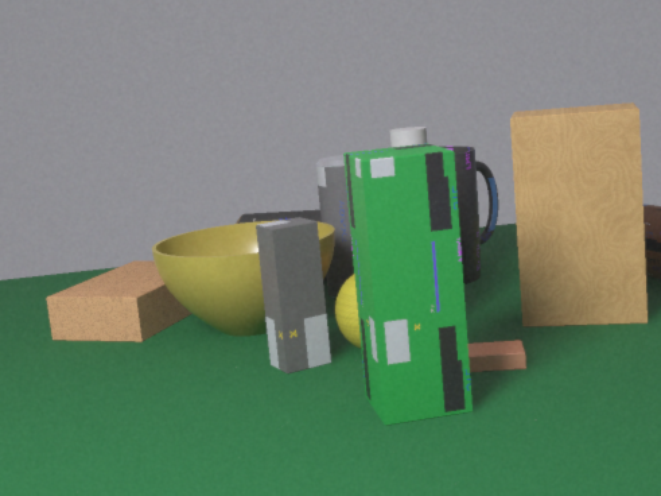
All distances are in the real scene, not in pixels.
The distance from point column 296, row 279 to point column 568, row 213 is 222 millimeters.
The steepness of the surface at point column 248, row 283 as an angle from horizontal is 70°.
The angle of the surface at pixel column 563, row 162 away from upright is 0°.
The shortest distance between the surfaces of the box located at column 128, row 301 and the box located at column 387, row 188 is 272 millimeters.
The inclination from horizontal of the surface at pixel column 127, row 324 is 90°.
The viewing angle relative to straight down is 79°.
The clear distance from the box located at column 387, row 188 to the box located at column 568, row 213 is 145 millimeters.
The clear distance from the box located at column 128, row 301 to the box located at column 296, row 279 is 156 millimeters.
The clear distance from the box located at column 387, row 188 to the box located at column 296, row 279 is 86 millimeters.
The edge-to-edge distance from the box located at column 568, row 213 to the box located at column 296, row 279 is 164 millimeters.
